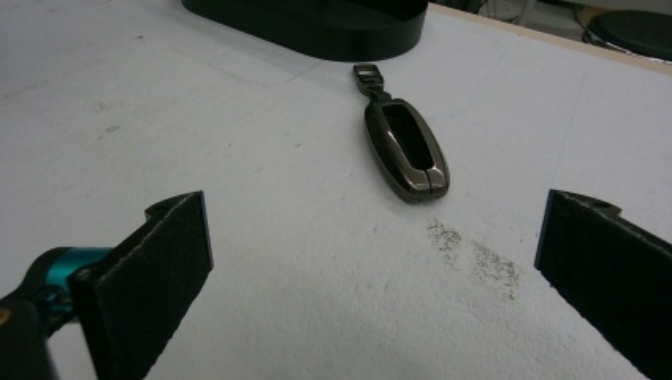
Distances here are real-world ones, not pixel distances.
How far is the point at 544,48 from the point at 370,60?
182 millimetres

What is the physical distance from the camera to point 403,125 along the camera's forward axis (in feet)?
0.72

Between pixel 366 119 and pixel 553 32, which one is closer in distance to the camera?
pixel 366 119

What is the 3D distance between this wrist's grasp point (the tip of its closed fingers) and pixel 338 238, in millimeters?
67

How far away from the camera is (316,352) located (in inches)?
5.43

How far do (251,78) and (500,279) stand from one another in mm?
231

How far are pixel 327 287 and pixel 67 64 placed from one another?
0.30m

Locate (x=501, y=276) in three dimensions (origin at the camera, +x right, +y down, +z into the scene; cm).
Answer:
(7.9, 4.2, 16.4)

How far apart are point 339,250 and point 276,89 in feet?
0.51

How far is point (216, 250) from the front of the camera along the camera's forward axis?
0.552 feet

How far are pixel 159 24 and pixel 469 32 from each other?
32.0cm

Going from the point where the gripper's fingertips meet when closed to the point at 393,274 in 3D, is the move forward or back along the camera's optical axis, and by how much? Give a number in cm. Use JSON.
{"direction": "forward", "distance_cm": 5.0}

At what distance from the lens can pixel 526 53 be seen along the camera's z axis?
332 mm

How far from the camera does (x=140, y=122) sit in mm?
236

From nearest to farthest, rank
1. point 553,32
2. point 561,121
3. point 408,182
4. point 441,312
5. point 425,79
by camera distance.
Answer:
point 441,312
point 408,182
point 561,121
point 425,79
point 553,32

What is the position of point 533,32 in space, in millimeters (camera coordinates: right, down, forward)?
(212, -168, 366)

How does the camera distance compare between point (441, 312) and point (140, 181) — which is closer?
point (441, 312)

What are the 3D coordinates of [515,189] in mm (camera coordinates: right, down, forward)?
(107, 0, 204)

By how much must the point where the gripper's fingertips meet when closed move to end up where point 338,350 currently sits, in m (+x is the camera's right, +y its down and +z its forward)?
(-0.008, 0.059, 0.026)

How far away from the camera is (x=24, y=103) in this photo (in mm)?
247

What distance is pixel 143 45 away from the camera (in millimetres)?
315

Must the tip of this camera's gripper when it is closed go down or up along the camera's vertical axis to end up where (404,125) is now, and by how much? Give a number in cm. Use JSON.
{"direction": "up", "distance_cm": 4.7}

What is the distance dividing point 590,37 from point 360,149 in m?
1.01

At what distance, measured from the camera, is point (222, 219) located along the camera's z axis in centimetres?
18.2

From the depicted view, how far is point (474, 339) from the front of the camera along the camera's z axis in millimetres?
143

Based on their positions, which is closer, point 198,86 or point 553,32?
point 198,86

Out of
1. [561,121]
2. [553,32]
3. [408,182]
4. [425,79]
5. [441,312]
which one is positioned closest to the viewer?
[441,312]
